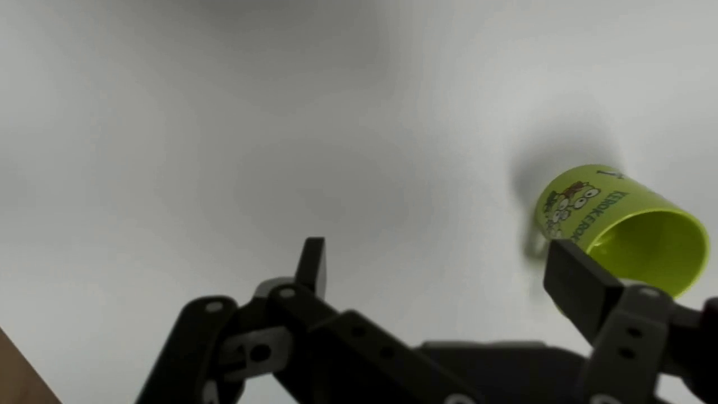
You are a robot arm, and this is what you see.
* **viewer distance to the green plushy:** not in view
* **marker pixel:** marker not found
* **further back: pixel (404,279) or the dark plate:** not in view
